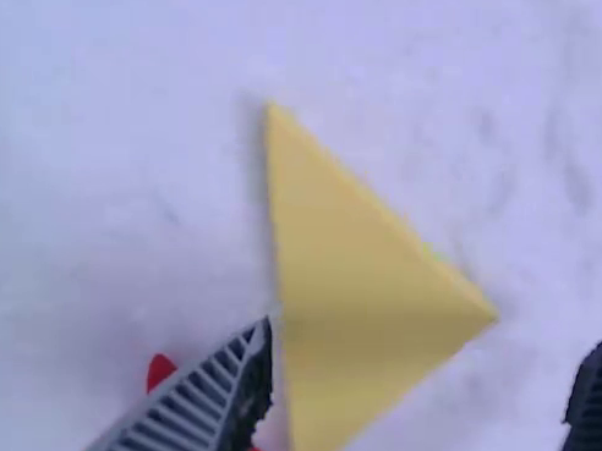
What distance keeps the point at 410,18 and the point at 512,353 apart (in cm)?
8.1

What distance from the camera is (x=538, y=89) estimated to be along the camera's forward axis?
109mm

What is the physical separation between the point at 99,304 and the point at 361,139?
7.3 centimetres

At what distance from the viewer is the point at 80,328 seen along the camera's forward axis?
0.441 feet

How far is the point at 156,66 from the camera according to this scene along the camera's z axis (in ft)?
0.361

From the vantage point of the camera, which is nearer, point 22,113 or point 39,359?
point 22,113

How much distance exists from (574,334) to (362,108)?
7.4 centimetres

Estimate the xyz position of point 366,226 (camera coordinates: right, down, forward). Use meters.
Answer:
(0.014, 0.000, 0.116)

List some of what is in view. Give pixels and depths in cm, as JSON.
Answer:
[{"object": "yellow triangle", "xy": [362, 315], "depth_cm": 12.2}]

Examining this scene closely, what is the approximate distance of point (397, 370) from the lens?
0.411 feet

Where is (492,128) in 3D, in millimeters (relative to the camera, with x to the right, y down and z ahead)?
(39, -20, 113)

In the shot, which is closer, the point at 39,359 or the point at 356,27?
the point at 356,27

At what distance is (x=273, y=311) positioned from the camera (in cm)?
13.0

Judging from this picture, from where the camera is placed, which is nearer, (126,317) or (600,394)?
(600,394)

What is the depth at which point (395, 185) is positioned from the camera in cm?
11.8

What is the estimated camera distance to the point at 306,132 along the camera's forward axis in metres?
0.114

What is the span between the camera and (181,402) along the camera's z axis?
92 mm
